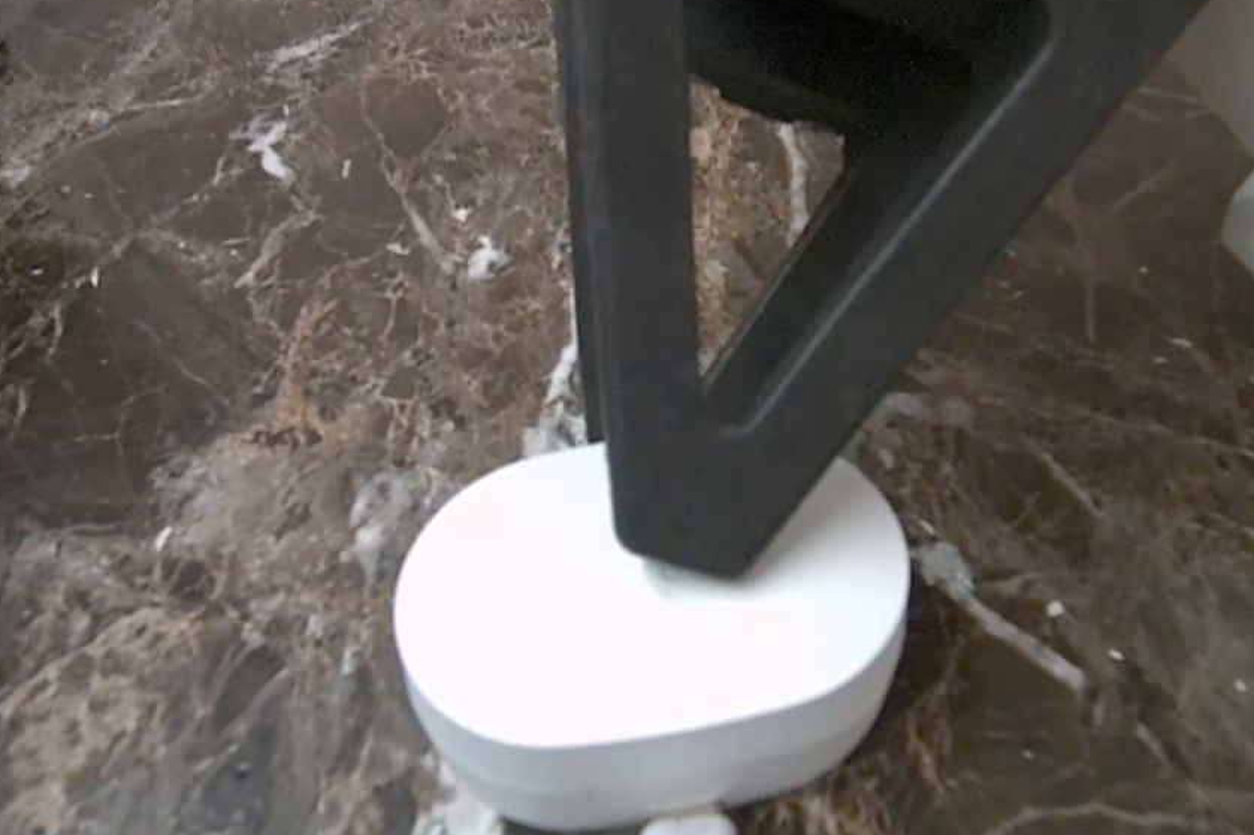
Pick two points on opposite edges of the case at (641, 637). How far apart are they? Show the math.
True span: about 5.6 cm
Opposite edges: (393, 637), (903, 637)
Apparent span = 903 - 393 = 510 px
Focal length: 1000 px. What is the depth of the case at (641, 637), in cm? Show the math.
Depth = focal length * true span / apparent span = 1000 * 5.6 / 510 = 11.0 cm
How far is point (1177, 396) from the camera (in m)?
0.169
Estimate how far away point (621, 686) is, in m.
0.105
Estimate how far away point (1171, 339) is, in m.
0.179
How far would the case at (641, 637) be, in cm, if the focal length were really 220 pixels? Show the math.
Depth = focal length * true span / apparent span = 220 * 5.6 / 510 = 2.4 cm
